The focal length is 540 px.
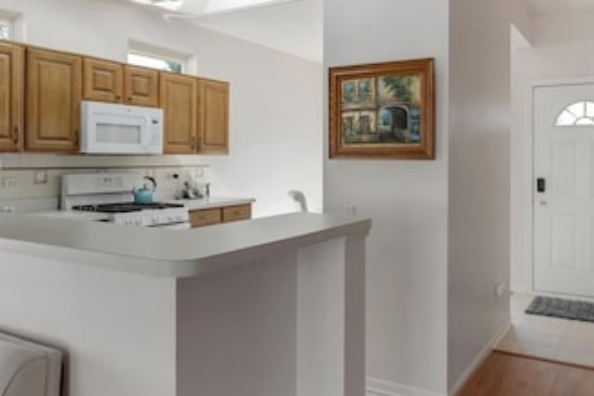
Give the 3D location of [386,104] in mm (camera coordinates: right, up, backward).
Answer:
(489, 513, -2922)

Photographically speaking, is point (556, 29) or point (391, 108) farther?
point (556, 29)

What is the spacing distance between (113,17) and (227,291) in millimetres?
3804

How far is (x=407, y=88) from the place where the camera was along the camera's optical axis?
2.84 metres

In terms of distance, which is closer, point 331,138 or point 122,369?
point 122,369

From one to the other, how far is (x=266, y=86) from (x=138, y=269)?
5429 mm

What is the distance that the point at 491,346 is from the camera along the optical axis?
3.67 m

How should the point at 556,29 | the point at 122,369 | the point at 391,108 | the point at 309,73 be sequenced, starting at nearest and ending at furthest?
the point at 122,369 → the point at 391,108 → the point at 556,29 → the point at 309,73

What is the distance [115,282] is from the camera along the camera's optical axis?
1507 millimetres

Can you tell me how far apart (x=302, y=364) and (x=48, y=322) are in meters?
0.83

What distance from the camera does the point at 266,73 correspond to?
6476mm

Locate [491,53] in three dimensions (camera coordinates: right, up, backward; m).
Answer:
(1.29, 0.96, -3.50)

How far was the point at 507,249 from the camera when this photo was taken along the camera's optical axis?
4.11 m

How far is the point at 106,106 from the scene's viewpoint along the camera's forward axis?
13.5 feet

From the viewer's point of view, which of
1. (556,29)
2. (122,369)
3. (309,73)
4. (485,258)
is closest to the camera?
(122,369)

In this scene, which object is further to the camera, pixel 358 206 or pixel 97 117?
pixel 97 117

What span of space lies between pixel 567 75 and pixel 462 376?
313 cm

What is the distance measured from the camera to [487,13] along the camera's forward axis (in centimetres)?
340

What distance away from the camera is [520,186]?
5121 millimetres

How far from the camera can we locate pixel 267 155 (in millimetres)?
6523

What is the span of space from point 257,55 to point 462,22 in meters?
3.71

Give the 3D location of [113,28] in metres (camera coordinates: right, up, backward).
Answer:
(-1.56, 1.46, -4.63)

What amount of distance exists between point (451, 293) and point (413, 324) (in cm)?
27
